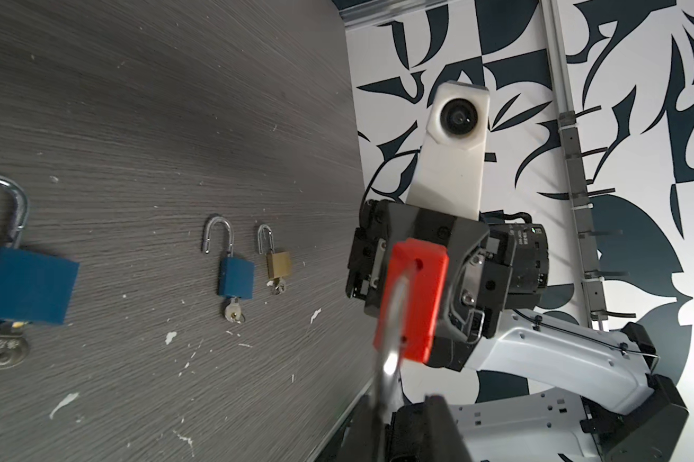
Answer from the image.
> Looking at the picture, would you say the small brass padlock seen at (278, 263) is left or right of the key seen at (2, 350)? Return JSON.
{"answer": "right"}
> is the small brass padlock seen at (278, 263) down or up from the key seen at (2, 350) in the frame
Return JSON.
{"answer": "up"}
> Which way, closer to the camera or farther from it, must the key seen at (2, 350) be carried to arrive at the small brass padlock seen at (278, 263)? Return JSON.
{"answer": "farther"}
